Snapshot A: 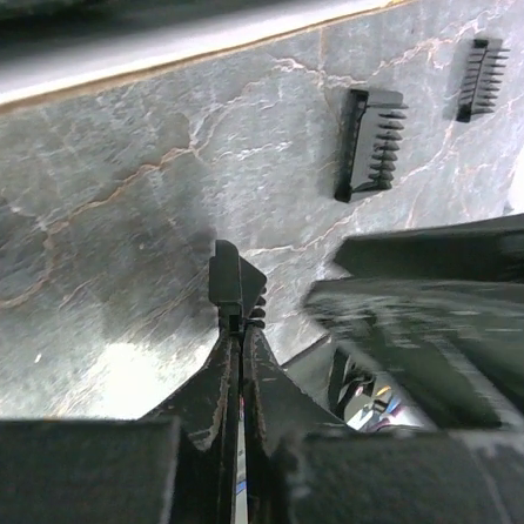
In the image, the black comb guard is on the right.
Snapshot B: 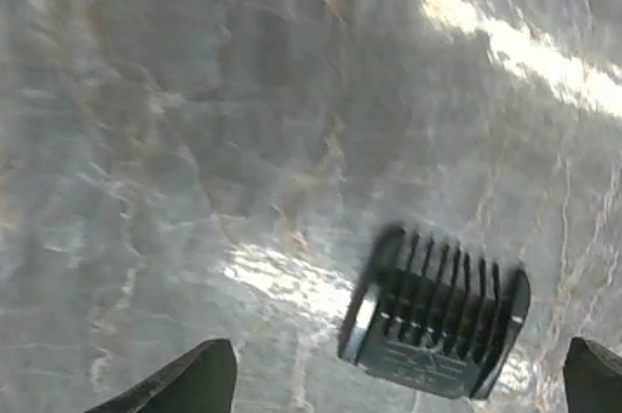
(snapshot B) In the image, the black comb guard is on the right.
